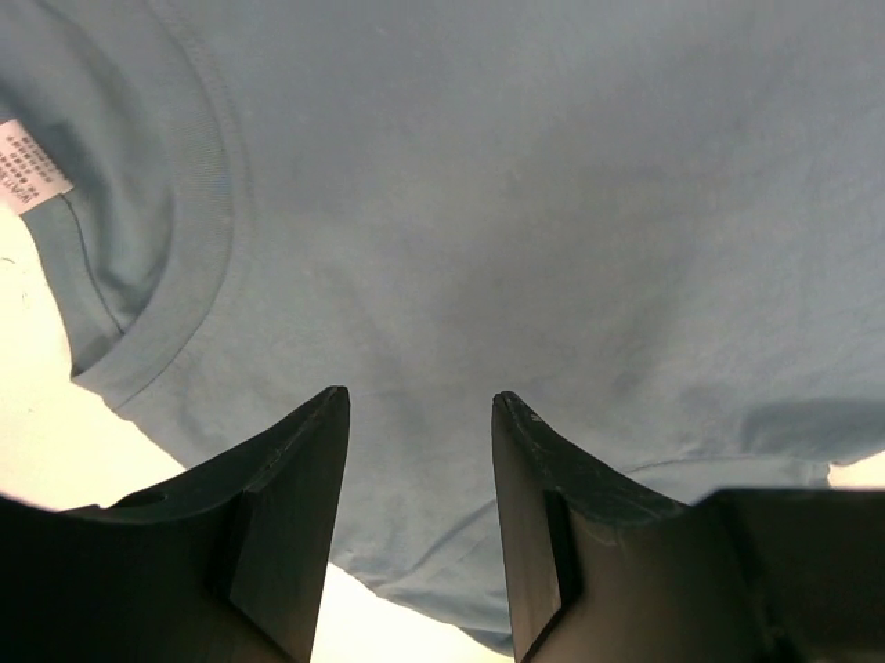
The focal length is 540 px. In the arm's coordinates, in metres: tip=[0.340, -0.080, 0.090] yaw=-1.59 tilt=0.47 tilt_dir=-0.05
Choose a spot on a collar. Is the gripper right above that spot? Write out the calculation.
Collar: pixel (179, 235)
Going straight down, the gripper lands at: (421, 308)
Error right in the image ≈ -0.091 m
Error up in the image ≈ 0.030 m
Image right, in the arm's axes = (cos(yaw), sin(yaw)) = (cos(-1.59), sin(-1.59)) = (-0.019, -1.000)
Image up, in the arm's axes = (-sin(yaw), cos(yaw)) = (1.000, -0.019)
Move = error right × image right + error up × image up = -0.091 × (-0.019, -1.000) + 0.030 × (1.000, -0.019) = (0.032, 0.090) m
New position = tip + move = (0.340, -0.080) + (0.032, 0.090) = (0.372, 0.010) m
Distance to move = √(0.032² + 0.090²) = 0.096 m
Lined up (within 0.02 m)? 0.096 ≥ 0.02, so no
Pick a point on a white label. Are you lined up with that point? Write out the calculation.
White label: pixel (31, 163)
Going straight down, the gripper lands at: (421, 308)
Error right in the image ≈ -0.136 m
Error up in the image ≈ 0.057 m
Image right, in the arm's axes = (cos(yaw), sin(yaw)) = (cos(-1.59), sin(-1.59)) = (-0.019, -1.000)
Image up, in the arm's axes = (-sin(yaw), cos(yaw)) = (1.000, -0.019)
Move = error right × image right + error up × image up = -0.136 × (-0.019, -1.000) + 0.057 × (1.000, -0.019) = (0.060, 0.135) m
New position = tip + move = (0.340, -0.080) + (0.060, 0.135) = (0.400, 0.055) m
Distance to move = √(0.060² + 0.135²) = 0.148 m
Lined up (within 0.02 m)? 0.148 ≥ 0.02, so no
